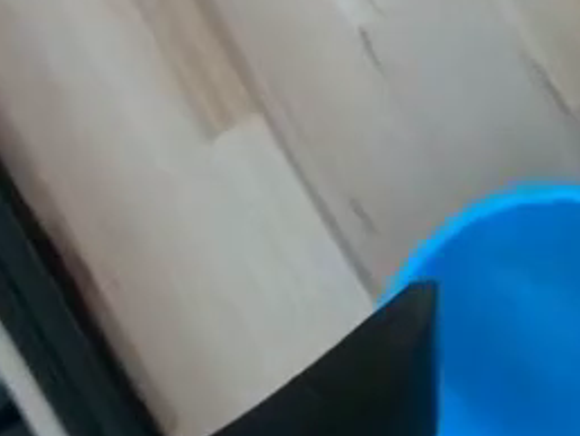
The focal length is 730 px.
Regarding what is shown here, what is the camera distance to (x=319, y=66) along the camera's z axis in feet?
0.857

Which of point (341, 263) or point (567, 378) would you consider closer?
point (567, 378)

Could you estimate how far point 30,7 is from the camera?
29.4 centimetres

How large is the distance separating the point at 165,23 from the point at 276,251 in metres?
0.092

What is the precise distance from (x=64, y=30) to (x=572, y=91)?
0.187 metres

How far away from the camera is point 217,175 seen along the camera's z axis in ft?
0.910

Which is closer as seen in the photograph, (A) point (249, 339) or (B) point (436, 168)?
(B) point (436, 168)

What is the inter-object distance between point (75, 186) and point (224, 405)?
9.9 cm

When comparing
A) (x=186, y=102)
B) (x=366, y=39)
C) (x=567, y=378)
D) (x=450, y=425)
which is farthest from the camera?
(x=186, y=102)

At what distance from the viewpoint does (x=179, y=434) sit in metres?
0.292

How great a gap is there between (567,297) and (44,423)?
0.648ft

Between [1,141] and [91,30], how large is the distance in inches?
2.18

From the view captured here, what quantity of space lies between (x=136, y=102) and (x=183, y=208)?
43 mm

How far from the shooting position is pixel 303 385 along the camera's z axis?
74 mm

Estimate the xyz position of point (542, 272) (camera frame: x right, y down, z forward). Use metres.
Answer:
(0.084, 0.018, 0.233)

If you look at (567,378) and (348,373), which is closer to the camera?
(348,373)

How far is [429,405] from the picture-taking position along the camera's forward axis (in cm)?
9.1

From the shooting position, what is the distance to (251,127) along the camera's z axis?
27.1 centimetres

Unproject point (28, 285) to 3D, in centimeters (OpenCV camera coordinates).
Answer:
(-9.2, 2.4, 29.3)

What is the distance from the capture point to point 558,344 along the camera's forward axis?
235 mm

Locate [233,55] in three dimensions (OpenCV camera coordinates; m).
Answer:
(-0.019, -0.058, 0.271)

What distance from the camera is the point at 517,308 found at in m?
0.239

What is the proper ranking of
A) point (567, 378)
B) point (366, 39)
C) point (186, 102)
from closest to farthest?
point (567, 378), point (366, 39), point (186, 102)
